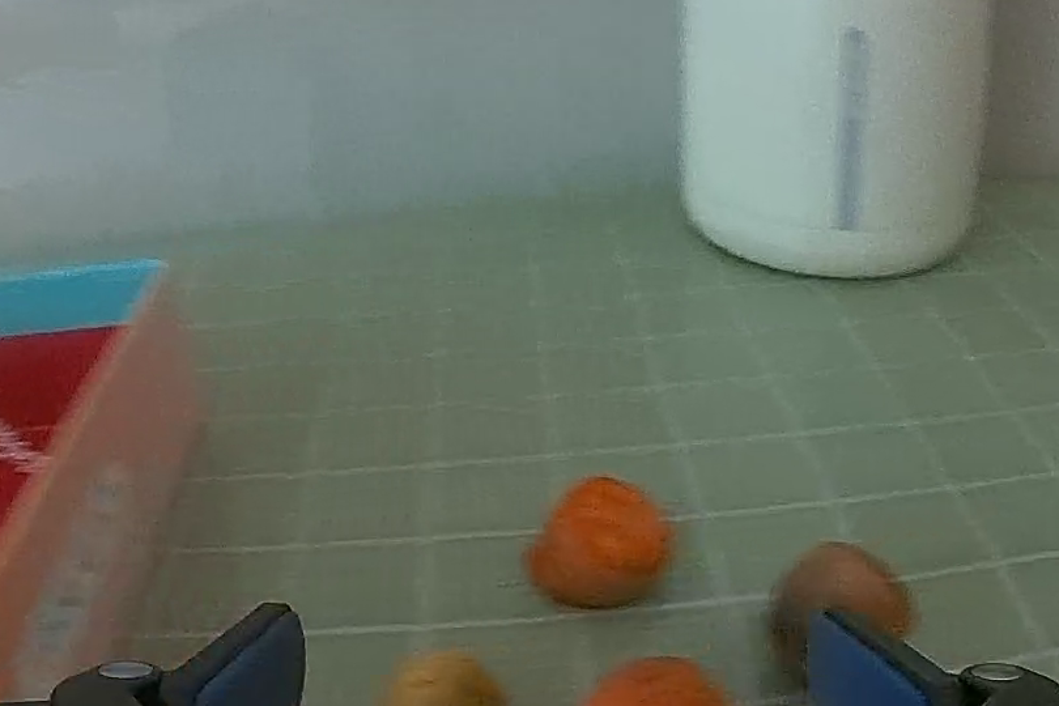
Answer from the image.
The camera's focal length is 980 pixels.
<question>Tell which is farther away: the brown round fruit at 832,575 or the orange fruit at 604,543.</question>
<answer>The orange fruit is the farther one.</answer>
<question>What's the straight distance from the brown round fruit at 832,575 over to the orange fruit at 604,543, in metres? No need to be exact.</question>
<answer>Around 0.06 m.</answer>
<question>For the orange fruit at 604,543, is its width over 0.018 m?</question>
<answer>Yes</answer>
